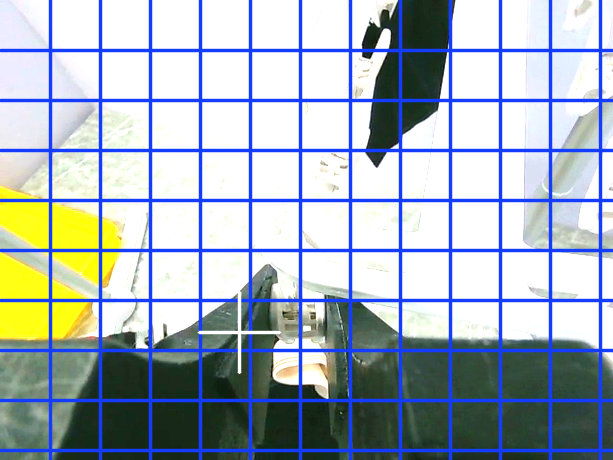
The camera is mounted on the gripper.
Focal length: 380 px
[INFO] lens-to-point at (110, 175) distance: 78.4 centimetres.
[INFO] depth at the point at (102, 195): 75.9 centimetres.
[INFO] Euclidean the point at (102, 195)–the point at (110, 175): 4.9 centimetres.
